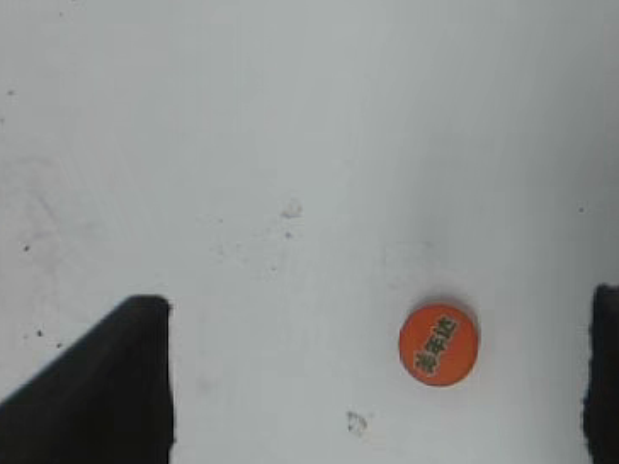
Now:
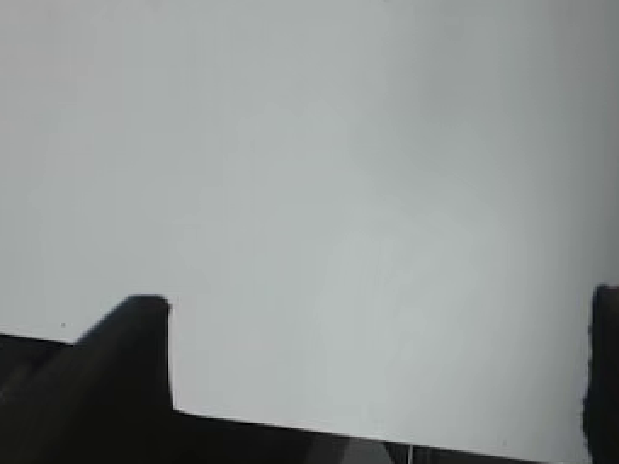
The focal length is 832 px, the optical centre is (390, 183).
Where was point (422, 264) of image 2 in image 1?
out of view
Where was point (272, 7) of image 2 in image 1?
[242, 452]
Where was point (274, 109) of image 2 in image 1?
out of view
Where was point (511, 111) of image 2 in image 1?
out of view
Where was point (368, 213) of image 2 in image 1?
out of view
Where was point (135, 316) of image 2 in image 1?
on the gripper
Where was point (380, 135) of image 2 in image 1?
out of view
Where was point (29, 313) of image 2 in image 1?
out of view
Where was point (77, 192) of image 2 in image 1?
out of view
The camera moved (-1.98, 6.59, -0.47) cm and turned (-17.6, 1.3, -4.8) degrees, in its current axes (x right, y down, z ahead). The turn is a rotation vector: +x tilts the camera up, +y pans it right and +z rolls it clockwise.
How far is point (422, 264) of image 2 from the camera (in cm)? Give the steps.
Same point in image 1: out of view, so can't triangulate
Depth ≈ 33.4 cm
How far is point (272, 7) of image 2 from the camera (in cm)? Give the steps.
Same point in image 1: (242, 452)
Lens distortion: small
Corrected for the turn = (242, 452) rotated by (17.6, -1.3, 4.8) degrees = (219, 175)
Shift in y = 175 - 7 = 168 px
Pixels from centre = 175 - 183 = -8 px
Depth = (focal length * move down - pixels from centre * move ahead) / shift = (832 * 6.59 - (-8) * (-0.47)) / 168 = (5482.88 - 3.76) / 168 = 5479.12 / 168 = 32.6 cm
